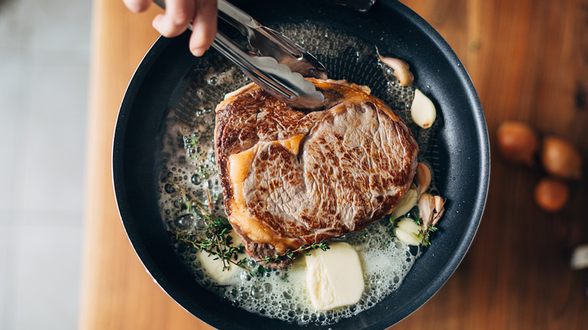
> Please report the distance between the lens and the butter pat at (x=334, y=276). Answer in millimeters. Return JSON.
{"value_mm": 388}
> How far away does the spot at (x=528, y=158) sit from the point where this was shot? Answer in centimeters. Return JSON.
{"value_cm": 39.8}
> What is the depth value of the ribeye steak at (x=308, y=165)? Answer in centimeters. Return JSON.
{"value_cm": 36.7}
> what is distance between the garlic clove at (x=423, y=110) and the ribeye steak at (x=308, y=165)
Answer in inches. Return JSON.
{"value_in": 4.2}
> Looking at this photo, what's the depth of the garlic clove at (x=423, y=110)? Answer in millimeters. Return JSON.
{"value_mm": 401}
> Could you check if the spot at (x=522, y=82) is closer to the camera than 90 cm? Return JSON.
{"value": true}
